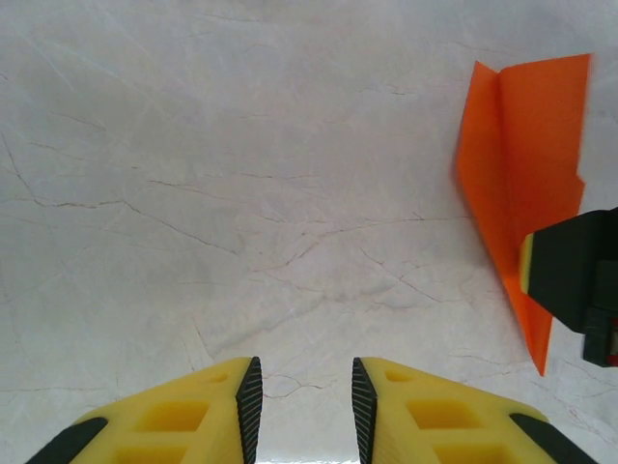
Relative to the camera, the paper plane at (526, 164) sits at a depth of 24 centimetres.
The point at (27, 56) is at a depth of 18 centimetres.
Of the two, the point at (31, 221) and the point at (379, 51), the farther is the point at (379, 51).
The picture puts the point at (265, 104) at a depth of 21 centimetres.
